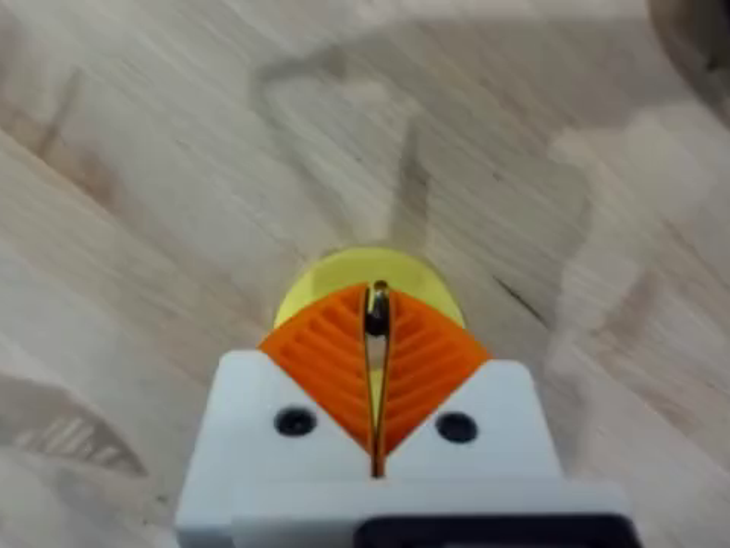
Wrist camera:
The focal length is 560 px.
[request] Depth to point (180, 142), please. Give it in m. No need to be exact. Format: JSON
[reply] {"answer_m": 0.24}
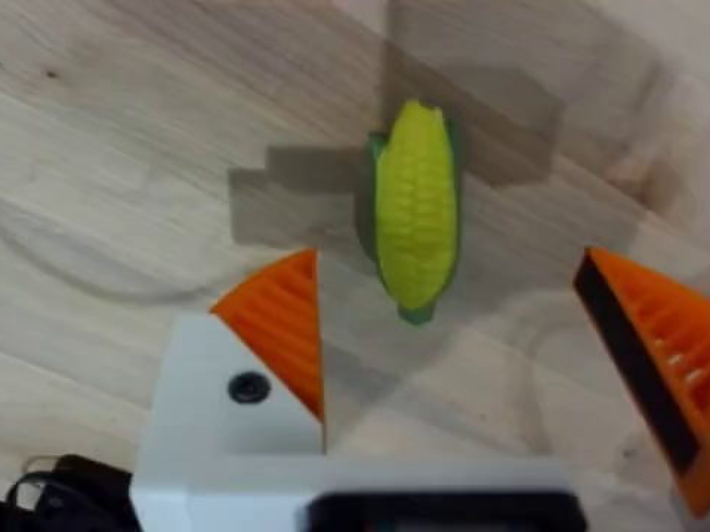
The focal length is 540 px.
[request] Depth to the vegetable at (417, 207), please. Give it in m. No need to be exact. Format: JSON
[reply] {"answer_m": 0.21}
